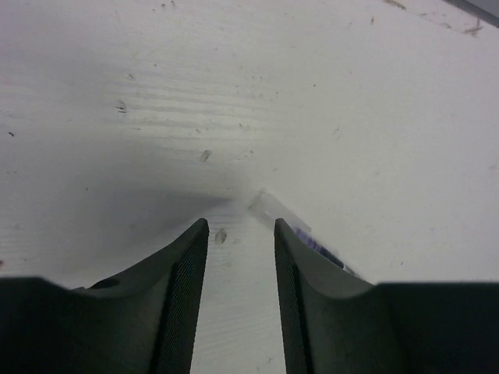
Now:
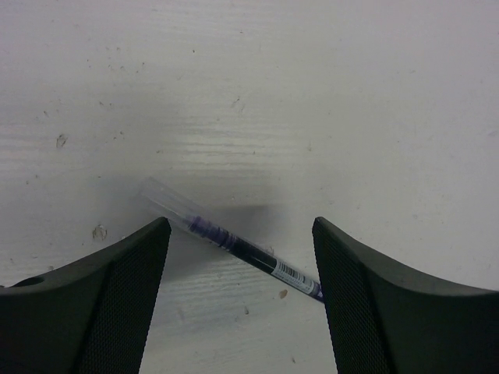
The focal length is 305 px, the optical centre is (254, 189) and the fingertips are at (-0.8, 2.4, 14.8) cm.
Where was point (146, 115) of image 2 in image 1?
[271, 138]
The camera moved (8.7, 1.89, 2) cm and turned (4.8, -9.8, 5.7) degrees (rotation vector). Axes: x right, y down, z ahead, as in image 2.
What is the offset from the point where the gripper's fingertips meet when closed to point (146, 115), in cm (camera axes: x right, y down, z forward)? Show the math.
Match in image 1: (271, 138)
Lens distortion: small
Corrected for the turn = (271, 138) rotated by (-4.8, 9.8, -5.7) degrees = (320, 159)
Shift in x = 320 - 146 = 174 px
Pixels from centre = 320 - 254 = 66 px
Depth = (focal length * move right - pixels from centre * move ahead) / shift = (305 * 8.7 - 66 * 2) / 174 = (2653.5 - 132) / 174 = 2521.5 / 174 = 14.5 cm
Right of the camera = (x - centre x) * depth / focal length = (146 - 254) * 14.5 / 305 = -5.1 cm
Down from the camera = (y - centre y) * depth / focal length = (115 - 189) * 14.5 / 305 = -3.5 cm
Offset = (right, down, depth) - fingertips = (-5.1, -3.5, 14.5) - (-0.8, 2.4, 14.8) = (-4.3, -5.9, -0.3) cm
Between the fingers? no
